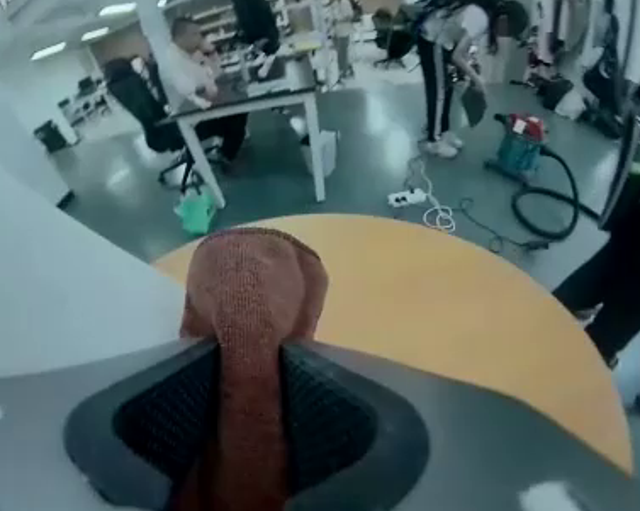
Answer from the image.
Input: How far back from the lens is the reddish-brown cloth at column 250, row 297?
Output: 0.101 m
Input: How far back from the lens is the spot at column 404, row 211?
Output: 1.531 m
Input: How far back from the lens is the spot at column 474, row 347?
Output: 0.361 m
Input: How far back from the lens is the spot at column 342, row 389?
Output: 0.075 m
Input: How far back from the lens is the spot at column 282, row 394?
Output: 0.103 m
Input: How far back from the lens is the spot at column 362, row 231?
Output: 0.506 m
